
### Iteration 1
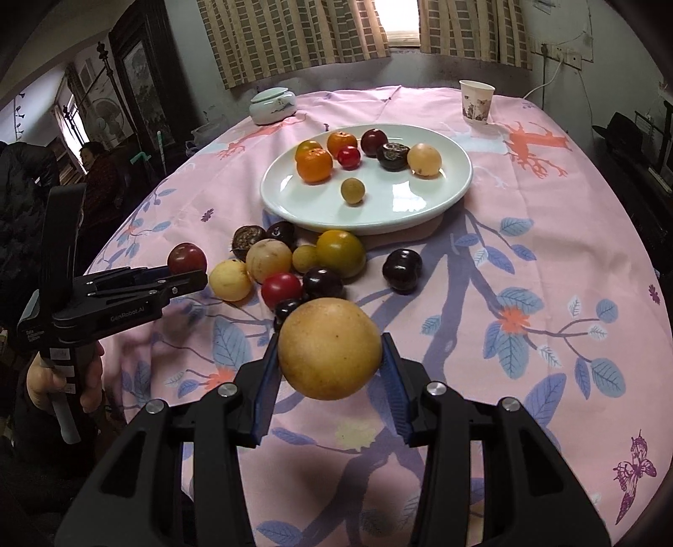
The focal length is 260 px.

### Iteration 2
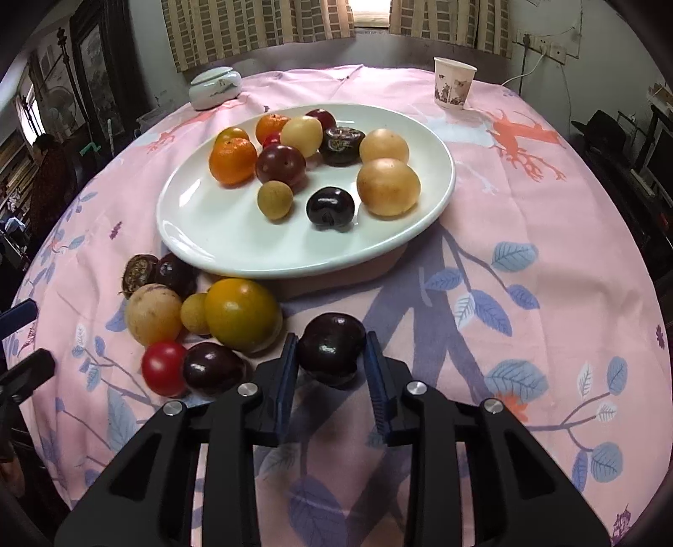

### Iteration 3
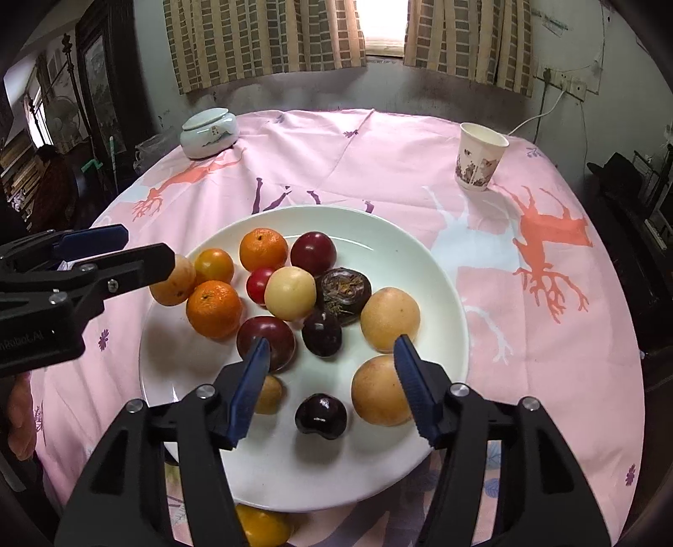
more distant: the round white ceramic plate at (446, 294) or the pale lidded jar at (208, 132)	the pale lidded jar
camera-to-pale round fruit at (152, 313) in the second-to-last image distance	4.7 inches
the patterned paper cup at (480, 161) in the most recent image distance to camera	10.7 inches
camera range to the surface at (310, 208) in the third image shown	9.9 inches
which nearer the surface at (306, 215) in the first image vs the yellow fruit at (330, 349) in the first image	the yellow fruit at (330, 349) in the first image
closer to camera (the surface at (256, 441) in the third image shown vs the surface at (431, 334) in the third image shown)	the surface at (256, 441) in the third image shown
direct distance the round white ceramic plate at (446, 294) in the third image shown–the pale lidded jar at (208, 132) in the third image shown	19.9 inches
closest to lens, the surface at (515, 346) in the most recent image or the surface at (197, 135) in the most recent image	the surface at (515, 346) in the most recent image
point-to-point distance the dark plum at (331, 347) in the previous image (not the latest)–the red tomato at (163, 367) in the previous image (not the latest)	3.5 inches
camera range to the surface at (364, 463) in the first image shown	4.4 inches
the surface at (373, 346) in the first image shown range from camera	4.2 inches
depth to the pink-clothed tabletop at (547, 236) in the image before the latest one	6.0 inches
